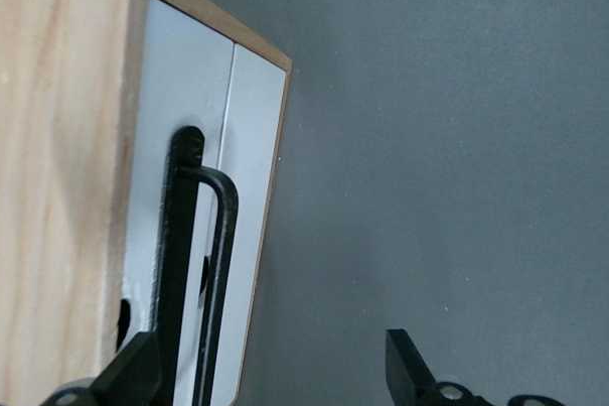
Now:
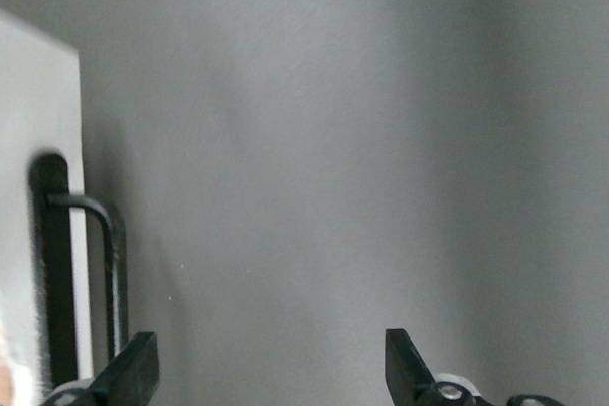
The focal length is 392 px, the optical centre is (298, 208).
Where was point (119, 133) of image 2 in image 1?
[430, 132]
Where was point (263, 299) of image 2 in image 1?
[547, 334]
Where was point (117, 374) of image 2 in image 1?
on the gripper
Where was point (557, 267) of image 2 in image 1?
out of view
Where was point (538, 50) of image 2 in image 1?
out of view
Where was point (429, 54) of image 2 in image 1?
out of view
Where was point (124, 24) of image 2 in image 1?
[463, 19]
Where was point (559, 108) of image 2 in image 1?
out of view
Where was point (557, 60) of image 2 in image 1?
out of view
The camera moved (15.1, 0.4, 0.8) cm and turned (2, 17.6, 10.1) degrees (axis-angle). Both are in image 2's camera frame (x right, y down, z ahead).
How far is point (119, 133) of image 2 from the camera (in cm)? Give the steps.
Same point in image 1: (430, 132)
Lens distortion: small
Corrected for the turn = (430, 132) rotated by (-2, -17.6, -10.1) degrees = (292, 139)
Parallax in x = 292 - 119 = 173 px
Pixels from centre = 292 - 298 = -6 px
Depth = (focal length * move right - pixels from centre * move ahead) / parallax = (392 * 15.1 - (-6) * 0.8) / 173 = (5919.2 - (-4.8)) / 173 = 5924 / 173 = 34.2 cm
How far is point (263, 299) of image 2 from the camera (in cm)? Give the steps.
Same point in image 1: (547, 334)
Lens distortion: small
Corrected for the turn = (547, 334) rotated by (-2, -17.6, -10.1) degrees = (420, 301)
Parallax in x = 420 - 263 = 157 px
Pixels from centre = 420 - 298 = 122 px
Depth = (focal length * move right - pixels from centre * move ahead) / parallax = (392 * 15.1 - 122 * 0.8) / 157 = (5919.2 - 97.6) / 157 = 5821.6 / 157 = 37.1 cm
